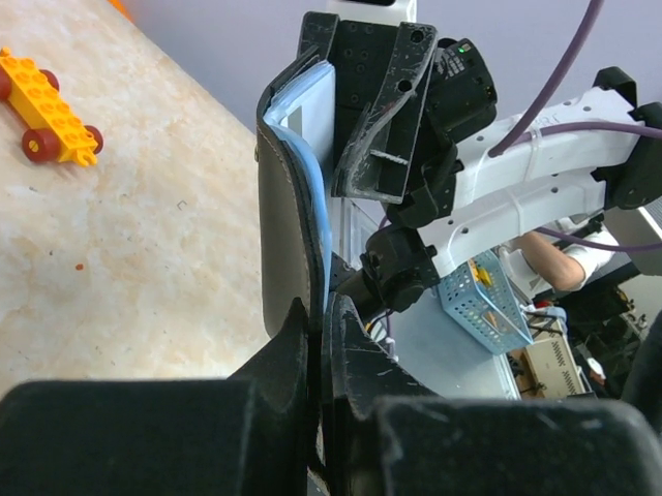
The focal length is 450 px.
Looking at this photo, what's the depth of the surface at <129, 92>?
52.3 centimetres
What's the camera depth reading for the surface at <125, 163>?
44.9 centimetres
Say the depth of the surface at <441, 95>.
33.1 centimetres
